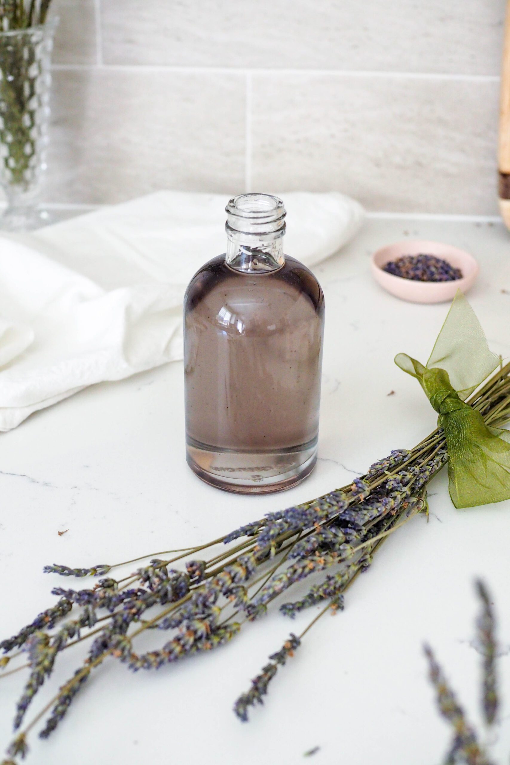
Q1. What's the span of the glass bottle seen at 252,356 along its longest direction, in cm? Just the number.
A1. 14.5

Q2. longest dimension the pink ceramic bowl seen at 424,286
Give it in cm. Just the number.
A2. 7.1

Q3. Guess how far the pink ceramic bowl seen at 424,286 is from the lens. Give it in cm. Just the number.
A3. 75.4

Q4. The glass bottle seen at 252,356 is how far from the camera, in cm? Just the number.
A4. 55.3

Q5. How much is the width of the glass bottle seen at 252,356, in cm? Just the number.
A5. 6.6

